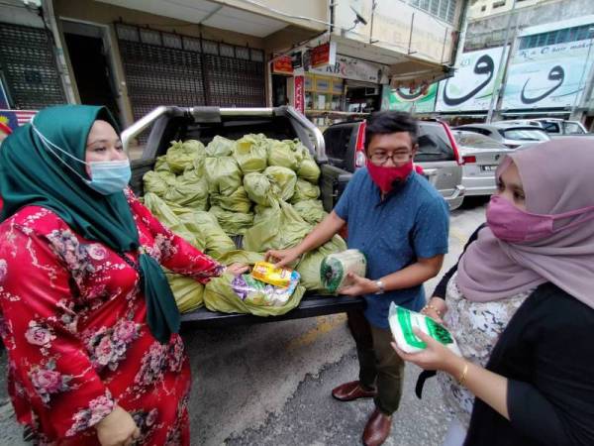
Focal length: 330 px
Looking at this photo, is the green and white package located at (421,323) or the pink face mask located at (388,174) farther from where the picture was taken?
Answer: the pink face mask
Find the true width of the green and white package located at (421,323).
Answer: roughly 10.9 centimetres
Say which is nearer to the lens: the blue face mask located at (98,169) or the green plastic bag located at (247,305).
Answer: the blue face mask
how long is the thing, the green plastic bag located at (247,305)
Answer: roughly 37.1 centimetres
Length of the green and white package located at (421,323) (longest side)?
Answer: roughly 21.9 centimetres
